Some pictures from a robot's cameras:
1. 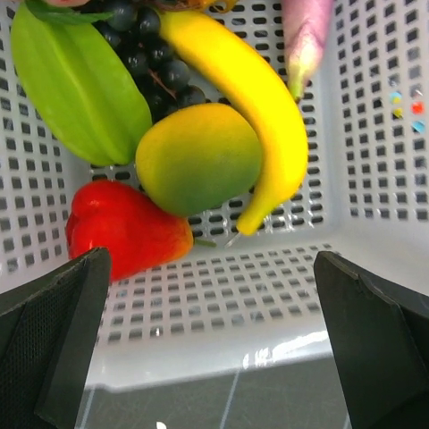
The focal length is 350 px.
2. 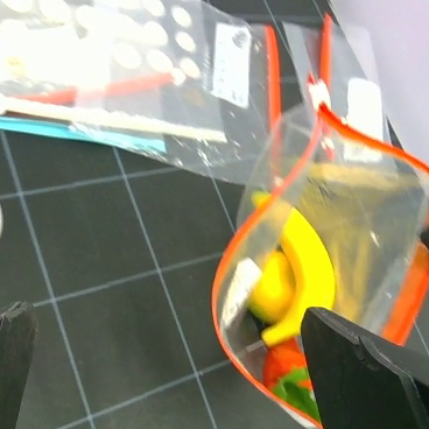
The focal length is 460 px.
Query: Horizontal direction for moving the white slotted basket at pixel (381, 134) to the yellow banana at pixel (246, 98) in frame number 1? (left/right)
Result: left
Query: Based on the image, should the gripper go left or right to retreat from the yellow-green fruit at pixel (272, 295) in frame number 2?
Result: left
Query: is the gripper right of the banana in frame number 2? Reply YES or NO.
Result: NO
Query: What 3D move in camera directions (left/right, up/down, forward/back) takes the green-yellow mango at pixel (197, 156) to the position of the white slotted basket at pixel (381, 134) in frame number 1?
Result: 11.0 centimeters to the right, 1.9 centimeters up, 2.8 centimeters forward
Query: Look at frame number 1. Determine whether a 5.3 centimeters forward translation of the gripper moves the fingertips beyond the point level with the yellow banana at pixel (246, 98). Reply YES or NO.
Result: NO
